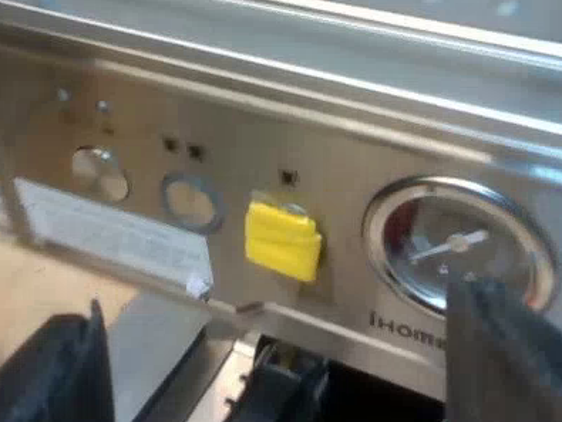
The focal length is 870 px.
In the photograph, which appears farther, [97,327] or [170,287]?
[170,287]

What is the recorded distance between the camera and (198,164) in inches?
8.49

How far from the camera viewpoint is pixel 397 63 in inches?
7.69

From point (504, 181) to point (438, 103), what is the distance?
0.021 meters

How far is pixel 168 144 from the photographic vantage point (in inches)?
8.53

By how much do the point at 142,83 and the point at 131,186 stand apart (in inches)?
1.33

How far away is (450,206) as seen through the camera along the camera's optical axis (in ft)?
0.623

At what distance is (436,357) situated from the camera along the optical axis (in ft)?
0.732

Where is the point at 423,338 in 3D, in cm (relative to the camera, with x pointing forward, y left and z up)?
(22.1, -3.6, -3.2)

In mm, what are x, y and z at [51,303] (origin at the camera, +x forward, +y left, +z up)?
(586, 154, -62)

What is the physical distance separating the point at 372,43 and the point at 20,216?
0.124m

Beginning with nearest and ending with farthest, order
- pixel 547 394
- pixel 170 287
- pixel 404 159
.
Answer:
pixel 547 394
pixel 404 159
pixel 170 287

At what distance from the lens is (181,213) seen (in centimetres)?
23.0

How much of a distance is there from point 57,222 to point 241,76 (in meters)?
0.088

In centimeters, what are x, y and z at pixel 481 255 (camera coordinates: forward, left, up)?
(19.4, -4.4, -1.0)

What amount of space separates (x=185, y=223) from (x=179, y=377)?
0.252m

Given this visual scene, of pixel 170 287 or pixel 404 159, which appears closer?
pixel 404 159

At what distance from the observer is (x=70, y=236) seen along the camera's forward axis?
25.8 centimetres

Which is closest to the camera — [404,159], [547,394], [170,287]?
[547,394]

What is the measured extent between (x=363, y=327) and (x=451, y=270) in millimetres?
36

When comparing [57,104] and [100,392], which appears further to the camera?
[57,104]

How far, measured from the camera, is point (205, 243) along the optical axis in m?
0.234

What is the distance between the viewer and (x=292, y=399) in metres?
0.286
